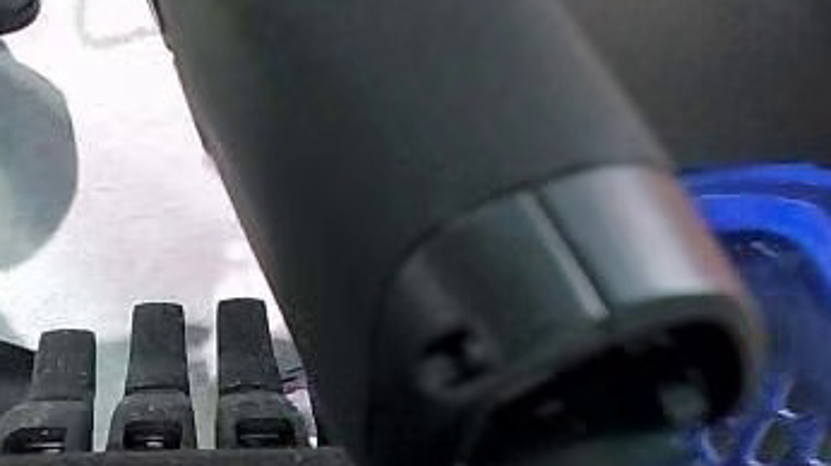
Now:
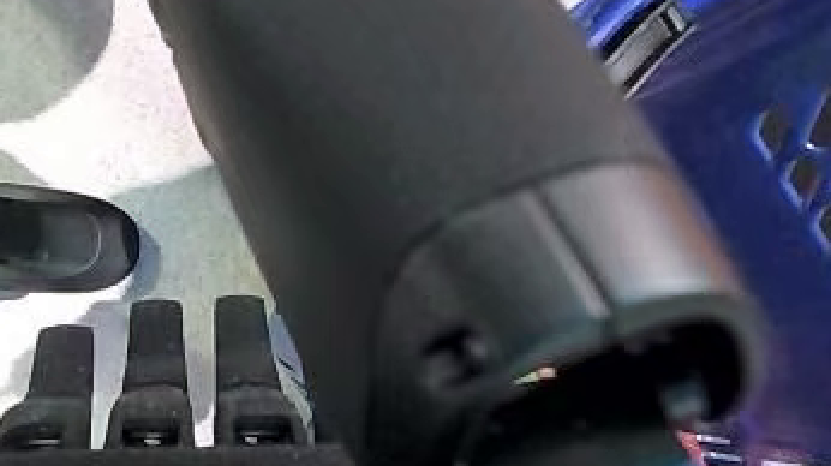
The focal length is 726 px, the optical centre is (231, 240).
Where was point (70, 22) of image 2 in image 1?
[29, 172]
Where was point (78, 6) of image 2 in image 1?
[38, 157]
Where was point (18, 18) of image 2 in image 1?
out of view
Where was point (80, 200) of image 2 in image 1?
[21, 356]
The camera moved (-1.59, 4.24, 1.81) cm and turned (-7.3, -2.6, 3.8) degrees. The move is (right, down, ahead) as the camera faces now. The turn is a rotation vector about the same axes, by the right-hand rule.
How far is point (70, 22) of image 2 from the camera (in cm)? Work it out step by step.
In image 1: (29, 172)
Lens distortion: small
Corrected for the turn = (29, 172) rotated by (7.3, 2.6, -3.8) degrees = (53, 91)
Disparity in y = 91 - 22 = 69 px
Pixels from centre = 91 - 240 = -149 px
Depth = (focal length · move down - pixels from centre · move ahead) / disparity = (726 · 4.24 - (-149) · 1.81) / 69 = (3078.24 - (-269.69)) / 69 = 3347.93 / 69 = 48.5 cm
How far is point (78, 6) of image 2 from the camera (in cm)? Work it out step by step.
In image 1: (38, 157)
Lens distortion: small
Corrected for the turn = (38, 157) rotated by (7.3, 2.6, -3.8) degrees = (61, 75)
Disparity in y = 75 - 6 = 69 px
Pixels from centre = 75 - 240 = -165 px
Depth = (focal length · move down - pixels from centre · move ahead) / disparity = (726 · 4.24 - (-165) · 1.81) / 69 = (3078.24 - (-298.65)) / 69 = 3376.89 / 69 = 48.9 cm
